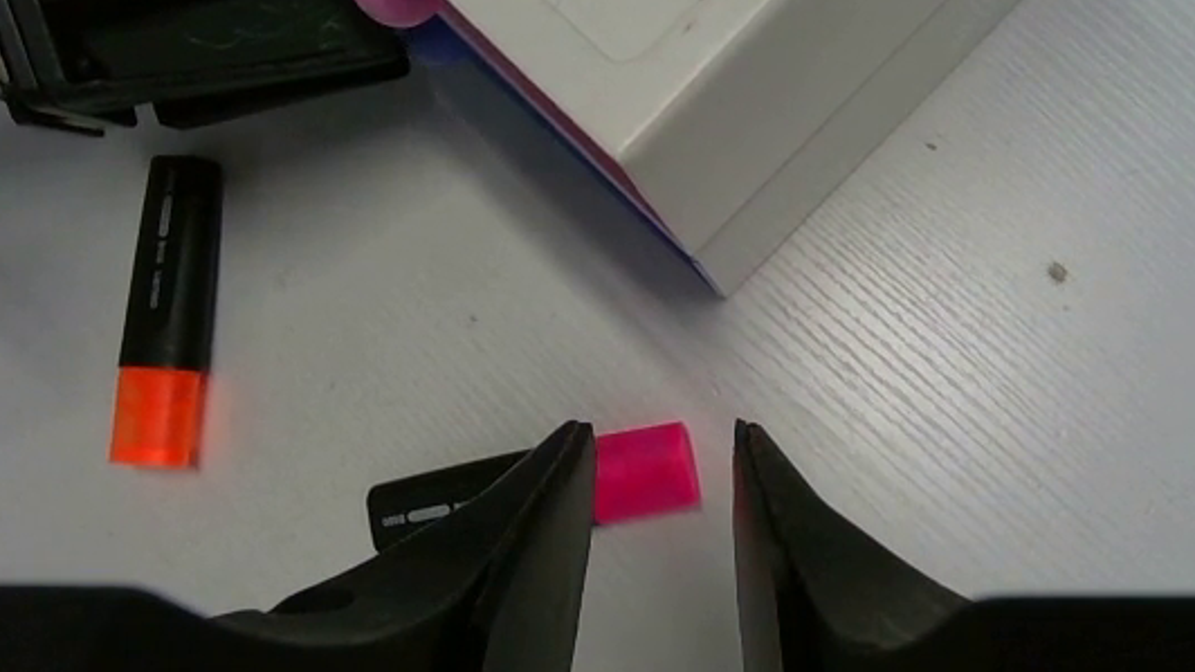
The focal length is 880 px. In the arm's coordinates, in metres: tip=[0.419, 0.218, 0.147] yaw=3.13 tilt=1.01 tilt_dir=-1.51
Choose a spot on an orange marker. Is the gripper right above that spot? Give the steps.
Orange marker: pixel (167, 344)
Where the gripper would land: (724, 451)
Offset right in the image ~ -0.183 m
Offset up in the image ~ 0.033 m
Image right, in the arm's axes = (cos(yaw), sin(yaw)) = (cos(3.13), sin(3.13)) = (-1.000, 0.012)
Image up, in the arm's axes = (-sin(yaw), cos(yaw)) = (-0.012, -1.000)
Move = offset right * image right + offset up * image up = -0.183 * (-1.000, 0.012) + 0.033 * (-0.012, -1.000) = (0.183, -0.035) m
Target = tip + move = (0.419, 0.218) + (0.183, -0.035) = (0.602, 0.183) m
Length of the move = sqrt(0.183**2 + (-0.035)**2) = 0.186 m
Lined up (within 0.02 m)? 0.186 >= 0.02, so no
